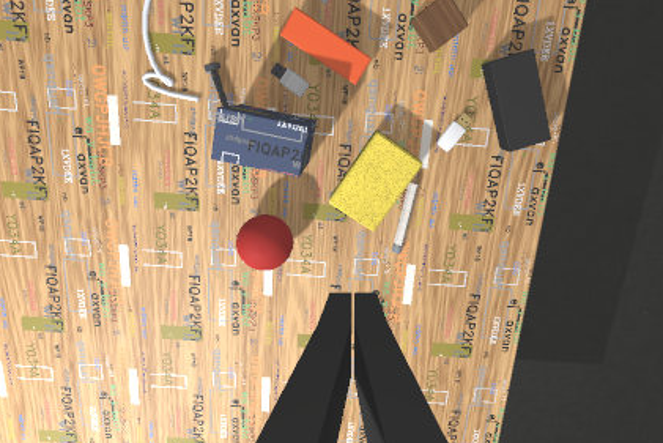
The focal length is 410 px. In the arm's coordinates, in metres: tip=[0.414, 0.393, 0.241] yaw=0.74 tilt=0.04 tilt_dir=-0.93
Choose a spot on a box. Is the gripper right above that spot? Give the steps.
Box: at (263, 139)
Where the gripper would land: (355, 157)
Gap right in the picture ≈ -0.077 m
Gap up in the picture ≈ 0.027 m
Picture right, in the arm's axes = (cos(yaw), sin(yaw)) = (cos(0.74), sin(0.74)) = (0.738, 0.674)
Picture up, in the arm's axes = (-sin(yaw), cos(yaw)) = (-0.674, 0.738)
Move = gap right × picture right + gap up × picture up = -0.077 × (0.738, 0.674) + 0.027 × (-0.674, 0.738) = (-0.075, -0.032) m
Target = tip + move = (0.414, 0.393) + (-0.075, -0.032) = (0.339, 0.361) m
Distance to move = √((-0.075)² + (-0.032)²) = 0.082 m
Lined up (within 0.02 m)? 0.082 ≥ 0.02, so no
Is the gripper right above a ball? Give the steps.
Ball: at (265, 241)
Where the gripper would land: (355, 157)
Gap right in the picture ≈ -0.086 m
Gap up in the picture ≈ -0.073 m
Picture right, in the arm's axes = (cos(yaw), sin(yaw)) = (cos(0.74), sin(0.74)) = (0.738, 0.674)
Picture up, in the arm's axes = (-sin(yaw), cos(yaw)) = (-0.674, 0.738)
Move = gap right × picture right + gap up × picture up = -0.086 × (0.738, 0.674) + (-0.073) × (-0.674, 0.738) = (-0.014, -0.112) m
Target = tip + move = (0.414, 0.393) + (-0.014, -0.112) = (0.400, 0.281) m
Distance to move = √((-0.014)² + (-0.112)²) = 0.113 m
Lined up (within 0.02 m)? 0.113 ≥ 0.02, so no
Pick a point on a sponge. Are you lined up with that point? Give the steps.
Sponge: at (375, 180)
Where the gripper would land: (355, 157)
Gap right in the picture ≈ 0.019 m
Gap up in the picture ≈ -0.018 m
Picture right, in the arm's axes = (cos(yaw), sin(yaw)) = (cos(0.74), sin(0.74)) = (0.738, 0.674)
Picture up, in the arm's axes = (-sin(yaw), cos(yaw)) = (-0.674, 0.738)
Move = gap right × picture right + gap up × picture up = 0.019 × (0.738, 0.674) + (-0.018) × (-0.674, 0.738) = (0.026, 0.000) m
Target = tip + move = (0.414, 0.393) + (0.026, 0.000) = (0.440, 0.393) m
Distance to move = √(0.026² + 0.000²) = 0.026 m
Lined up (within 0.02 m)? 0.026 ≥ 0.02, so no
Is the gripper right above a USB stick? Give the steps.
USB stick: at (290, 79)
Where the gripper would land: (355, 157)
Gap right in the picture ≈ -0.064 m
Gap up in the picture ≈ 0.076 m
Picture right, in the arm's axes = (cos(yaw), sin(yaw)) = (cos(0.74), sin(0.74)) = (0.738, 0.674)
Picture up, in the arm's axes = (-sin(yaw), cos(yaw)) = (-0.674, 0.738)
Move = gap right × picture right + gap up × picture up = -0.064 × (0.738, 0.674) + 0.076 × (-0.674, 0.738) = (-0.098, 0.013) m
Target = tip + move = (0.414, 0.393) + (-0.098, 0.013) = (0.316, 0.406) m
Distance to move = √((-0.098)² + 0.013²) = 0.099 m
Lined up (within 0.02 m)? 0.099 ≥ 0.02, so no
